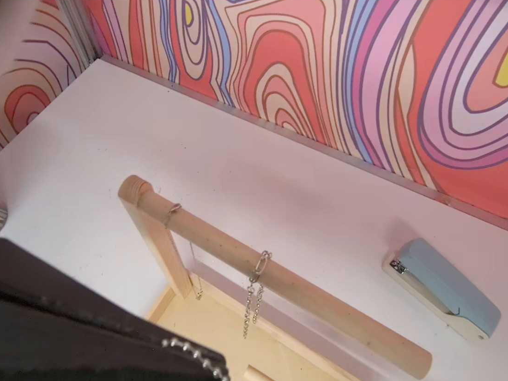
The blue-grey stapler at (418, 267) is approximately 6.2 cm in width.
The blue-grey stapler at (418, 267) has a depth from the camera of 42.1 cm.
